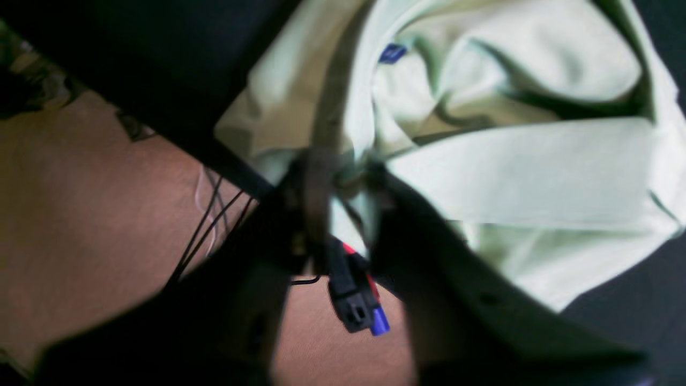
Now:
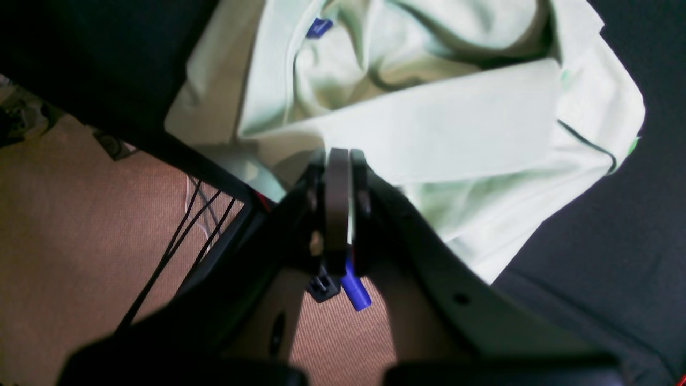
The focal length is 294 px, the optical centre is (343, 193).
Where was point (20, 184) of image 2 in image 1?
[36, 152]
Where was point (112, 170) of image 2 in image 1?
[129, 151]
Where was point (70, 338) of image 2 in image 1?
[66, 309]
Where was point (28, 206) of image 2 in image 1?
[41, 175]
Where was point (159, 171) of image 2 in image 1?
[174, 156]
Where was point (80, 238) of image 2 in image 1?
[88, 213]
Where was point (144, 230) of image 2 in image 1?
[152, 212]
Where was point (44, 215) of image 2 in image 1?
[56, 186]
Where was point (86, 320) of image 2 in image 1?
[84, 294]
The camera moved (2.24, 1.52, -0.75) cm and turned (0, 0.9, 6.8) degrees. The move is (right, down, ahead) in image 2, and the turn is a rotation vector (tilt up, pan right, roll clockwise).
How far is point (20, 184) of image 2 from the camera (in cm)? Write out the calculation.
Match in image 1: (36, 152)
Lens distortion: too large to triangulate
Estimated depth ≈ 82.7 cm
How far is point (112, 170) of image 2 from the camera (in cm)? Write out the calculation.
Match in image 1: (129, 151)
Lens distortion: small
Corrected for the turn = (129, 151) rotated by (0, -0.9, -6.8) degrees = (118, 177)
Shift in y = 177 - 170 = 7 px, too small to triangulate
Estimated depth ≈ 83.1 cm
